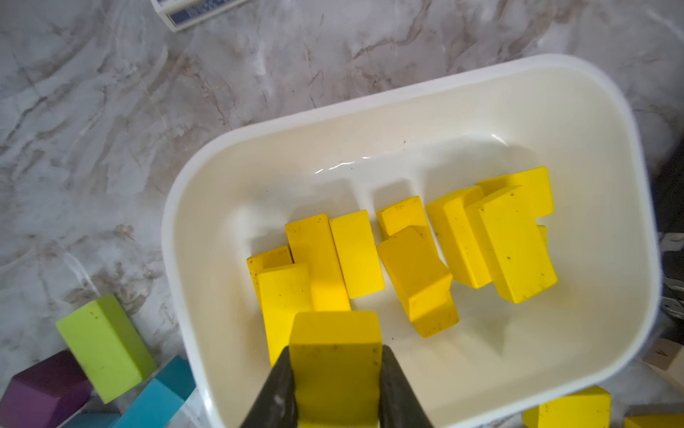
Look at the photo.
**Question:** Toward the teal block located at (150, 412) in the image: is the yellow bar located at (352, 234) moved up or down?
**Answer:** down

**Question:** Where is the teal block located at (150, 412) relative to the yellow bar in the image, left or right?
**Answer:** left

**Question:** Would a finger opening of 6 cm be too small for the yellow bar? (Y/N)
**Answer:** N

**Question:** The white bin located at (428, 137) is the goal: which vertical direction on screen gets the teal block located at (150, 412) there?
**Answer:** up

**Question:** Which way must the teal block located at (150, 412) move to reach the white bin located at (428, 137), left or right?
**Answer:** right

